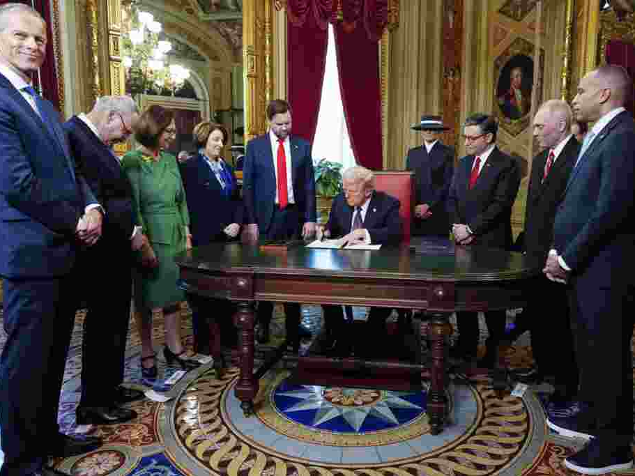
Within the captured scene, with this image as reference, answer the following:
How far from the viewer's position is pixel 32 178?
6.53 ft

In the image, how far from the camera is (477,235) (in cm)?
351

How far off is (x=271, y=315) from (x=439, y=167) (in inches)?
90.1

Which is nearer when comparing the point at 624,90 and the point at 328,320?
the point at 624,90

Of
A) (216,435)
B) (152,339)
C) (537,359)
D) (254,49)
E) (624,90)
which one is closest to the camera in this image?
(624,90)

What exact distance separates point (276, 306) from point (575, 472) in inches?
141

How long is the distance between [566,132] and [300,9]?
4.73 m

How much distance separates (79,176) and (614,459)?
2.77 m

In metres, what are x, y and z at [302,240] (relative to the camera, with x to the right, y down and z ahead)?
(-0.10, 0.02, 3.54)

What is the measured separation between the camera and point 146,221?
10.9 feet

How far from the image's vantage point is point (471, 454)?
2419 mm

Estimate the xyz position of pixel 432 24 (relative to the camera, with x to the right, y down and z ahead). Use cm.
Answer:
(174, -322, 750)

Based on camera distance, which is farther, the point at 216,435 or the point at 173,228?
the point at 173,228

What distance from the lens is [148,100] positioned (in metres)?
7.00

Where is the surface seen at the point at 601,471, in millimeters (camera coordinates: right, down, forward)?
(1282, 1052, 2218)

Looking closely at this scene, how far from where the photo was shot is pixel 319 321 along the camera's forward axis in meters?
4.78

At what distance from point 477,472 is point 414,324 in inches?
89.2

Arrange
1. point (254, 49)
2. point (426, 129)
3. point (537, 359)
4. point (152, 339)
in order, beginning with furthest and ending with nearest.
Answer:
1. point (254, 49)
2. point (426, 129)
3. point (152, 339)
4. point (537, 359)

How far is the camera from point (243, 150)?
6.54 metres

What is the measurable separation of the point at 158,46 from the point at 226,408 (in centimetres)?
532

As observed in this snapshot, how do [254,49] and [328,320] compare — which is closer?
[328,320]

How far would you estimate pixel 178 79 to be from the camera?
23.9 feet

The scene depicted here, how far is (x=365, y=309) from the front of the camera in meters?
5.18
